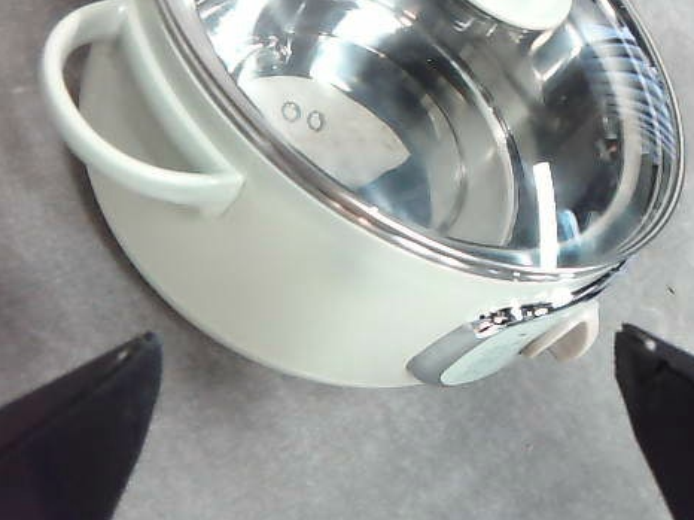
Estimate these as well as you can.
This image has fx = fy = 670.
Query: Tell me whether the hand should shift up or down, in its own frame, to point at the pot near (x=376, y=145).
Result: down
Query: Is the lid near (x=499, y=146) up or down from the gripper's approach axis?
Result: down
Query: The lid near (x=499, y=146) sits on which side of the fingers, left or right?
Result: right
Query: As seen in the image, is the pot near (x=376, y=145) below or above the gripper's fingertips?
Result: above
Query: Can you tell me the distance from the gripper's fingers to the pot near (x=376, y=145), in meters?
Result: ~0.267 meters
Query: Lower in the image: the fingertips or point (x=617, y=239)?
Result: the fingertips
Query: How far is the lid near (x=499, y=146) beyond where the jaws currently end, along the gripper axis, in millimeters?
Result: ~243 millimeters
